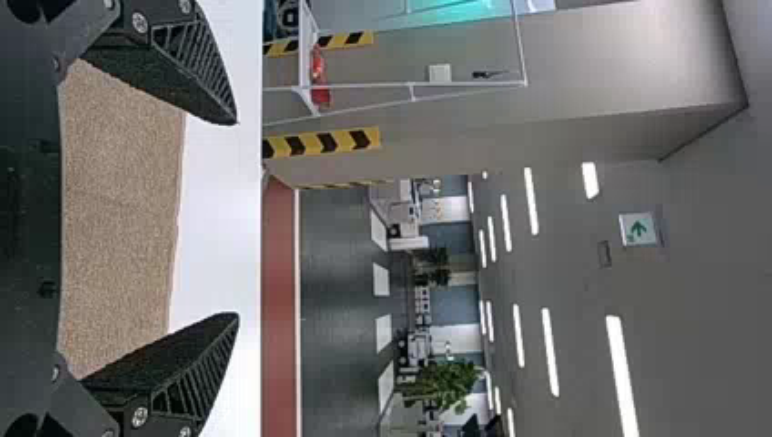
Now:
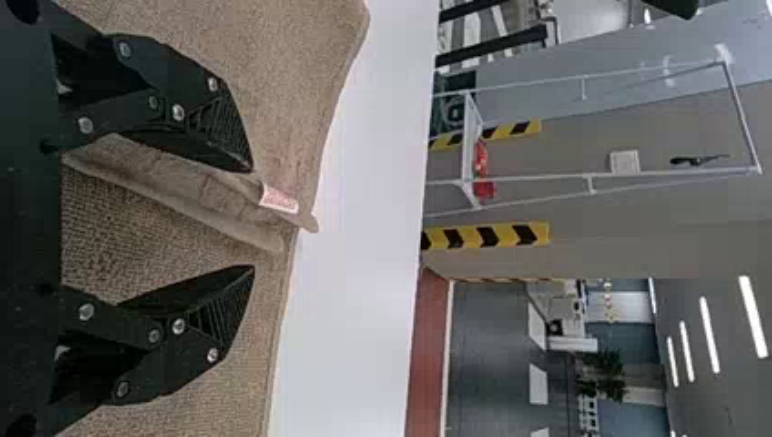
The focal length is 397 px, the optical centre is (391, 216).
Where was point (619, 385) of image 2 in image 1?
[446, 272]
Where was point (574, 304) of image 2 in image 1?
[409, 210]
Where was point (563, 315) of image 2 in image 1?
[401, 220]
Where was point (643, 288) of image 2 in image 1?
[464, 192]
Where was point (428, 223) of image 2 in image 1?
[270, 130]
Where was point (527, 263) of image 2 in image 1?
[364, 167]
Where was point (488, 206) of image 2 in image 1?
[327, 114]
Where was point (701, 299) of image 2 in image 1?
[502, 197]
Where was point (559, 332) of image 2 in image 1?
[398, 234]
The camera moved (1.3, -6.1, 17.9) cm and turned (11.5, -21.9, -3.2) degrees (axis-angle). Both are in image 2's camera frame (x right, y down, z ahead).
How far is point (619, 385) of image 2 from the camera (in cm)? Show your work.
Same point in image 1: (446, 272)
Lens distortion: small
With the camera's turn undone = (446, 272) rotated by (-11.5, 21.9, 3.2) degrees = (621, 381)
Disparity in y = 381 − 385 = -4 px, too small to triangulate
Depth ≈ 1171.0 cm
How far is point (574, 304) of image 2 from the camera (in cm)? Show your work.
Same point in image 1: (409, 210)
Lens distortion: small
With the camera's turn undone = (409, 210) rotated by (-11.5, 21.9, 3.2) degrees = (572, 301)
Disparity in y = 301 − 304 = -3 px, too small to triangulate
Depth ≈ 803.0 cm
